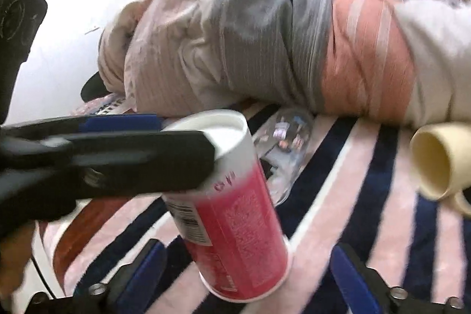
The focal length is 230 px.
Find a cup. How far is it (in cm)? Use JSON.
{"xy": [235, 214], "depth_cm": 11.4}
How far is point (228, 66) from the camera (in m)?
0.318
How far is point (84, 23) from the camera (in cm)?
140.5
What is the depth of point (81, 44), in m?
1.487
